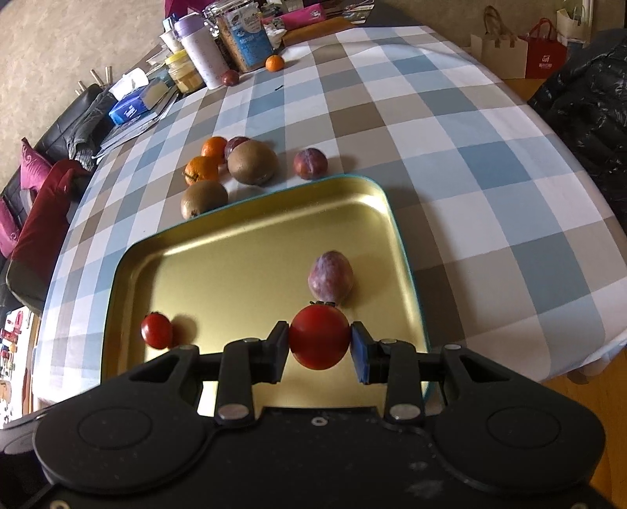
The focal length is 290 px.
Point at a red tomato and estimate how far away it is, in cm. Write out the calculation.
Position in the image: (321, 329)
Opposite edges: (319, 303), (319, 369)
Apparent size = 369 - 303 = 66 px
Real size ≈ 3.2 cm
Distance = focal length × real size / apparent size = 290 × 3.2 / 66 = 14.1 cm
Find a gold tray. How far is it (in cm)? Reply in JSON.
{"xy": [227, 273], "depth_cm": 27.6}
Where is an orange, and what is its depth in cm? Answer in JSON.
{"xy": [201, 168], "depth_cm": 32.9}
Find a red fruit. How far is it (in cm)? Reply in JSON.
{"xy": [310, 161], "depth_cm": 28.0}
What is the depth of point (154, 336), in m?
0.236
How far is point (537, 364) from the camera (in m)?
0.161
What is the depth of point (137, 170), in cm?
46.6
